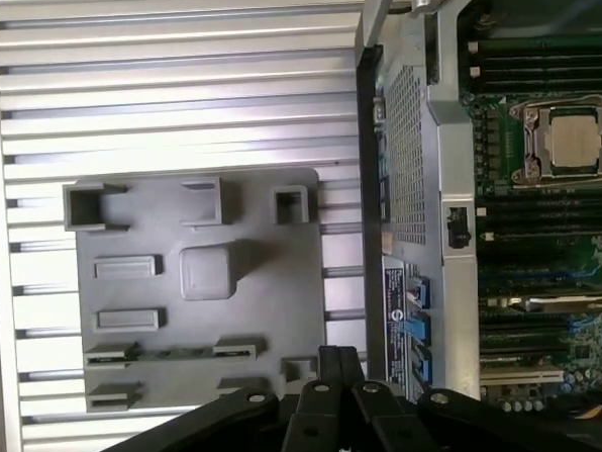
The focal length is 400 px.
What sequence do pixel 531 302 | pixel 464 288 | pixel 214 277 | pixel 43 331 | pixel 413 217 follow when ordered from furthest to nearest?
pixel 43 331
pixel 531 302
pixel 413 217
pixel 214 277
pixel 464 288

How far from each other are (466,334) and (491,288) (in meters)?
0.130

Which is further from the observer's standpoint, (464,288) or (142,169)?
(142,169)

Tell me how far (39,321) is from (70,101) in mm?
202

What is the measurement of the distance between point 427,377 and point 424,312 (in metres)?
0.034

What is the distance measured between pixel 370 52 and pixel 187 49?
168 mm

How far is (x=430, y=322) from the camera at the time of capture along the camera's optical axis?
20.9 cm

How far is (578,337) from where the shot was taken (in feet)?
1.107

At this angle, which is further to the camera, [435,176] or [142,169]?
[142,169]

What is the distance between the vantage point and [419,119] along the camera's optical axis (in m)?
0.219

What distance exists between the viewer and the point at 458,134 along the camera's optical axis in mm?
189

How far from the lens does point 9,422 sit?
36.1 centimetres

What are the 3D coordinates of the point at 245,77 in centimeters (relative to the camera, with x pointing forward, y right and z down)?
(36.3, -5.0, -13.4)

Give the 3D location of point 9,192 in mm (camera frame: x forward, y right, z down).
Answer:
(365, -267, -30)

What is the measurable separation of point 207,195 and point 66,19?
0.685ft

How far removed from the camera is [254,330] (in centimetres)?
35.3

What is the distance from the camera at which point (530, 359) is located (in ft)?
1.096

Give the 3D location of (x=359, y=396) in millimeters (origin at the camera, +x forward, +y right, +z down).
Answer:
(103, 15, 45)

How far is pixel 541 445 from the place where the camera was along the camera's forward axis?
0.258 ft

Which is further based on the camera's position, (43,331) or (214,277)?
(43,331)

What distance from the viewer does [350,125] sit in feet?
1.185

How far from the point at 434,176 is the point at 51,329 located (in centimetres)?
35.9

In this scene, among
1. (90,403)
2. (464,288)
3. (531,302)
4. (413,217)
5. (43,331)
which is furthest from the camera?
(43,331)
